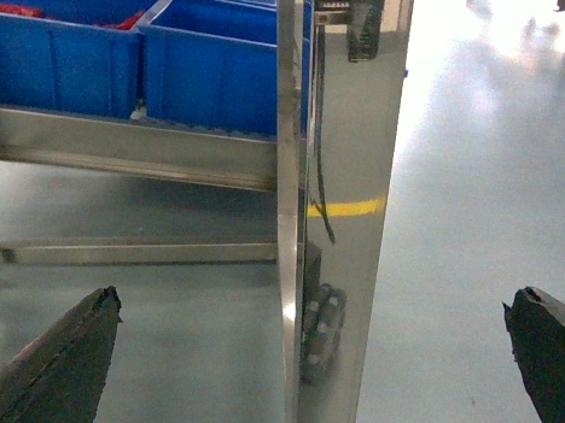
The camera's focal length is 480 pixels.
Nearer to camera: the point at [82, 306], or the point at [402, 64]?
The point at [82, 306].
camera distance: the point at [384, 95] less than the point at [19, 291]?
Yes.
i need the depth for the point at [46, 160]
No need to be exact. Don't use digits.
Eighty-seven centimetres.
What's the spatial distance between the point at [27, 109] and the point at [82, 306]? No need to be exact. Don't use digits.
Eighty-seven centimetres.
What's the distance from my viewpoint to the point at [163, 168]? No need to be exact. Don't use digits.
Eighty-nine centimetres.
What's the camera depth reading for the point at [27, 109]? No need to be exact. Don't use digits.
Eighty-three centimetres.
